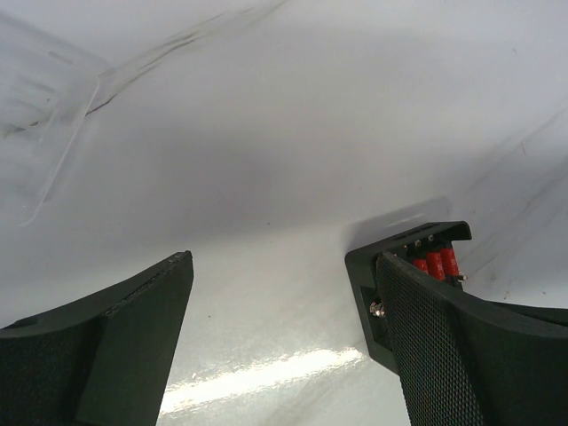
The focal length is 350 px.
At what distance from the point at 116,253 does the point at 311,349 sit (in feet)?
0.458

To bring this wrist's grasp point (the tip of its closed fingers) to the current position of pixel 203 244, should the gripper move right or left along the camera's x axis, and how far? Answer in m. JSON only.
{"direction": "left", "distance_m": 0.044}

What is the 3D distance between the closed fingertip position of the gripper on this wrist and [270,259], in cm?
8.1

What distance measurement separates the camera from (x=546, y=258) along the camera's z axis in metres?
0.317

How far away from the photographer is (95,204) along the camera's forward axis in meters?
0.196

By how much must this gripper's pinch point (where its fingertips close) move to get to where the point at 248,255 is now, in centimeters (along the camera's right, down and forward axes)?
(-1.6, 0.8, 7.5)

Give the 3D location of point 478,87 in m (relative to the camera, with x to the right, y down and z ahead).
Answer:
(0.168, -0.110, 0.297)

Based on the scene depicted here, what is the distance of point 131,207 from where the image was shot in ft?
0.664

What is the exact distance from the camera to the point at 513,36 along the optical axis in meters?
0.314

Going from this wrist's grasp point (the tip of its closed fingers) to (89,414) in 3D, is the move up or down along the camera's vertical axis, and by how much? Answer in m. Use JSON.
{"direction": "down", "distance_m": 0.026}

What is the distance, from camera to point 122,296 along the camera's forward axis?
93 mm

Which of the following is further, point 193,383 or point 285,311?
point 285,311

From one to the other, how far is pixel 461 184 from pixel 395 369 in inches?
6.25

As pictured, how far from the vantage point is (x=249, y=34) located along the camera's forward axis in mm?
230

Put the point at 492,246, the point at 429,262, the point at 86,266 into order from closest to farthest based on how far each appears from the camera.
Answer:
the point at 86,266 < the point at 429,262 < the point at 492,246

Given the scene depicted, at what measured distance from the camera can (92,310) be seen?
83 millimetres

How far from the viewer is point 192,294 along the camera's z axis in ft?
0.696

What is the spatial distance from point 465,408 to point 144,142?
19.9 centimetres

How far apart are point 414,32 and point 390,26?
2.3 centimetres

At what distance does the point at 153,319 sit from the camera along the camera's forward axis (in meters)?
0.108

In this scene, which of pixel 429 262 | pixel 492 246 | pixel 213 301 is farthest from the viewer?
pixel 492 246

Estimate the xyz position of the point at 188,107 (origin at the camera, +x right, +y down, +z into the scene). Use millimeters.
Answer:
(-59, -66, 215)

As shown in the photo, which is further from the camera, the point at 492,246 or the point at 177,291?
the point at 492,246

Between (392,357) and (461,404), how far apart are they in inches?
6.19

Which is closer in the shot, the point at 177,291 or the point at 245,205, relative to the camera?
the point at 177,291

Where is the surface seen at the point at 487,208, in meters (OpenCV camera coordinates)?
(0.175, -0.006, 0.296)

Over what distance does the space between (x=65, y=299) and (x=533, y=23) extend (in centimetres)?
44.2
